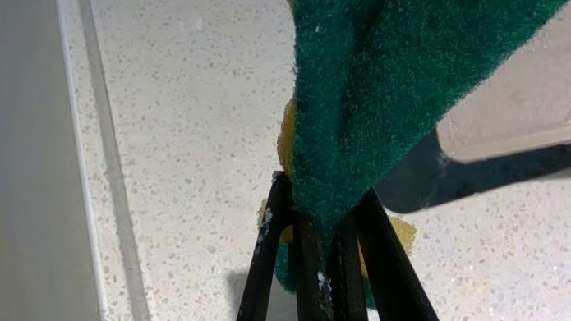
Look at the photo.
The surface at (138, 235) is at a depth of thirteen inches.
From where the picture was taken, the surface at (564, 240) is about thirteen inches away.
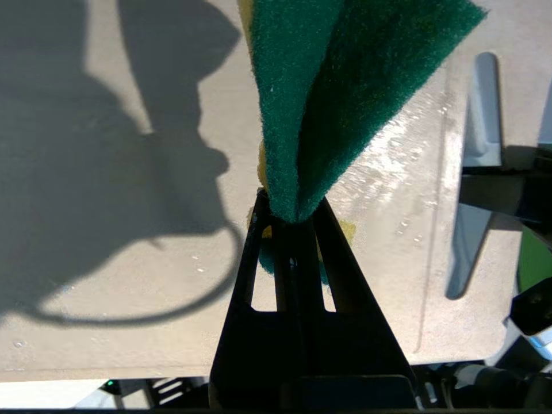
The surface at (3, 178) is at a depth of nine inches.
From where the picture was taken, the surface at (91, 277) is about nine inches away.
